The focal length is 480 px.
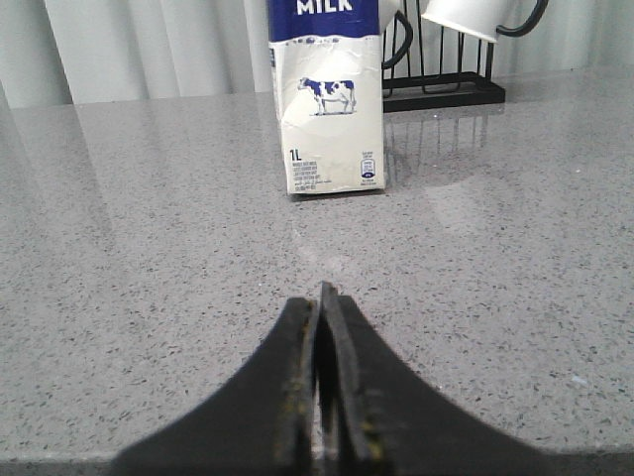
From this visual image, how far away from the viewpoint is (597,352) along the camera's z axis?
20.6cm

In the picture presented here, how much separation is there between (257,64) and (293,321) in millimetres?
682

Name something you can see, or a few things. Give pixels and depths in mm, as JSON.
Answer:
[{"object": "milk", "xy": [327, 110], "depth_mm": 338}]

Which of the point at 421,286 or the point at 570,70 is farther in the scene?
the point at 570,70

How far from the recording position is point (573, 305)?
23.4 cm

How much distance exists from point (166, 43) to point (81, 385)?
61.9cm

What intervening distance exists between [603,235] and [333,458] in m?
0.262

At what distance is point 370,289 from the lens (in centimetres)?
26.0

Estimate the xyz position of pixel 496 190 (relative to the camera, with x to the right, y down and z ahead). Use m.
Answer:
(0.132, -0.018, 0.360)

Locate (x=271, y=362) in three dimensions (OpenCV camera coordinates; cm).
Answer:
(-0.8, 2.5, 8.5)

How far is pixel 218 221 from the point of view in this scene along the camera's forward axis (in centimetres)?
35.0

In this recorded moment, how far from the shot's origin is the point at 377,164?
0.357 metres

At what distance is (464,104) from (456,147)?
153mm

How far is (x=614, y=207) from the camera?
12.61 inches

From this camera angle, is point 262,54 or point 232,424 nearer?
point 232,424

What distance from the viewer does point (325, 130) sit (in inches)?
13.50

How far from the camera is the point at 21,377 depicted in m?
0.221

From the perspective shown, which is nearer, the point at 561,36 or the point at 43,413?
the point at 43,413
